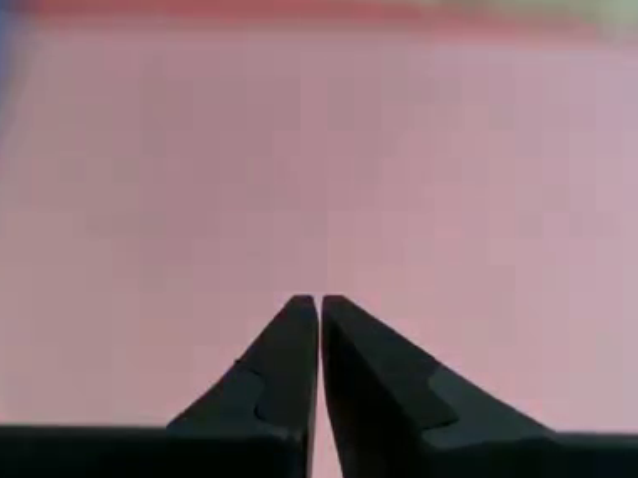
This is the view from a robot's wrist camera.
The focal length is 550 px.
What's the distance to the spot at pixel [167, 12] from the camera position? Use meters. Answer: ~0.10 m
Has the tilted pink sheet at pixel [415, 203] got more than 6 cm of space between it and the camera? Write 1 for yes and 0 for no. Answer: 1
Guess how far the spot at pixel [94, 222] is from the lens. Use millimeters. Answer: ~119 mm
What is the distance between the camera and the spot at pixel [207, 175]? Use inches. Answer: ~5 in
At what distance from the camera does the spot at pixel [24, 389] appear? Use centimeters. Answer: ~14 cm
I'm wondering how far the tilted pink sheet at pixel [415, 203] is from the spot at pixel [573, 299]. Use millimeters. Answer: ~59 mm
